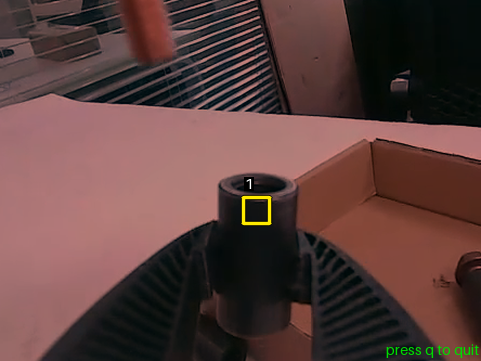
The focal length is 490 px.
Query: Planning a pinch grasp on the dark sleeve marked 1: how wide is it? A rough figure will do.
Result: 2 cm
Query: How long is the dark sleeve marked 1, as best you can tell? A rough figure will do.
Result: 4 cm
